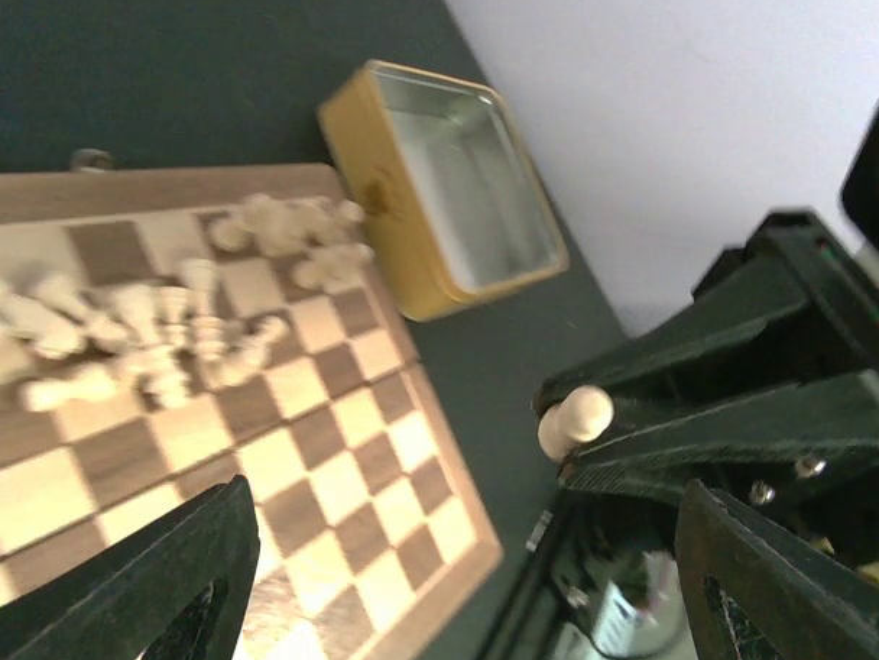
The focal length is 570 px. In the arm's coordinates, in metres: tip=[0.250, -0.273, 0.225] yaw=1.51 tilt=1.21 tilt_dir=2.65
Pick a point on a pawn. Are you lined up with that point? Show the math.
Pawn: pixel (576, 421)
Spot straight below the gripper: (85, 600)
Gap right in the picture ≈ 0.038 m
Gap up in the picture ≈ 0.029 m
Picture right, in the arm's axes = (cos(yaw), sin(yaw)) = (cos(1.51), sin(1.51)) = (0.061, 0.998)
Picture up, in the arm's axes = (-sin(yaw), cos(yaw)) = (-0.998, 0.061)
Move = gap right · picture right + gap up · picture up = 0.038 · (0.061, 0.998) + 0.029 · (-0.998, 0.061) = (-0.027, 0.040) m
New position = tip + move = (0.250, -0.273) + (-0.027, 0.040) = (0.223, -0.233) m
Distance to move = √((-0.027)² + 0.040²) = 0.048 m
Lined up (within 0.02 m)? 0.048 ≥ 0.02, so no
